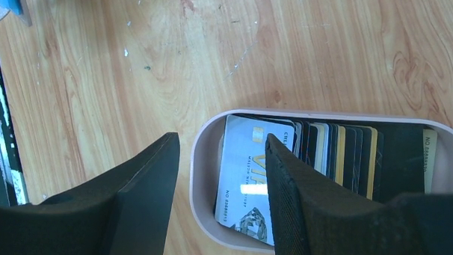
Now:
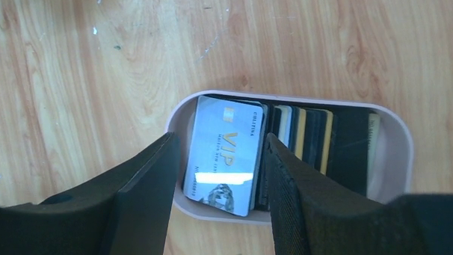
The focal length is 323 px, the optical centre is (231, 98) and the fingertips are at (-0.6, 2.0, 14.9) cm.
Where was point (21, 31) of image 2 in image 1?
[60, 57]
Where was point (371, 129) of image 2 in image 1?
[427, 148]
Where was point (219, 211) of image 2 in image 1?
[252, 239]
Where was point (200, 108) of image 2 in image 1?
[229, 128]
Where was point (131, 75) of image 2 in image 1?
[162, 95]
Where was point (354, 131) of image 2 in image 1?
[405, 150]
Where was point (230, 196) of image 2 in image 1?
[263, 224]
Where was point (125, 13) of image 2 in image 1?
[154, 33]
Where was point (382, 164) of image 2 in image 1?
[443, 187]
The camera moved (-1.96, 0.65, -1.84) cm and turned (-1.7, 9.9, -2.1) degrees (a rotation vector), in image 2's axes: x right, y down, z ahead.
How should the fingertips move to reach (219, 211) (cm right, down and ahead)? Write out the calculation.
In image 1: (252, 239)
Lens distortion: small
Without the rotation = (252, 239) rotated by (1.7, -9.9, 2.1) degrees = (191, 228)
Parallax in x = 191 - 219 = -28 px
Pixels from centre = 191 - 231 = -40 px
Depth = (focal length * move right - pixels from centre * move ahead) / parallax = (323 * (-1.96) - (-40) * (-1.84)) / (-28) = (-633.08 - 73.6) / (-28) = -706.68 / (-28) = 25.2 cm
Right of the camera = (x - centre x) * depth / focal length = (219 - 231) * 25.2 / 323 = -0.9 cm
Down from the camera = (y - centre y) * depth / focal length = (211 - 98) * 25.2 / 323 = 8.8 cm
Offset = (right, down, depth) - fingertips = (-0.9, 8.8, 25.2) - (-0.6, 2.0, 14.9) = (-0.3, 6.8, 10.3) cm
Would the fingertips close on that exact spot? no
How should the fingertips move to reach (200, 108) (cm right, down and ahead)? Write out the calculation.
In image 1: (229, 128)
Lens distortion: small
Without the rotation = (229, 128) rotated by (1.7, -9.9, 2.1) degrees = (172, 118)
Parallax in x = 172 - 200 = -28 px
Pixels from centre = 172 - 231 = -59 px
Depth = (focal length * move right - pixels from centre * move ahead) / parallax = (323 * (-1.96) - (-59) * (-1.84)) / (-28) = (-633.08 - 108.56) / (-28) = -741.64 / (-28) = 26.5 cm
Right of the camera = (x - centre x) * depth / focal length = (200 - 231) * 26.5 / 323 = -2.5 cm
Down from the camera = (y - centre y) * depth / focal length = (108 - 98) * 26.5 / 323 = 0.8 cm
Offset = (right, down, depth) - fingertips = (-2.5, 0.8, 26.5) - (-0.6, 2.0, 14.9) = (-1.9, -1.2, 11.6) cm
Would the fingertips close on that exact spot? no
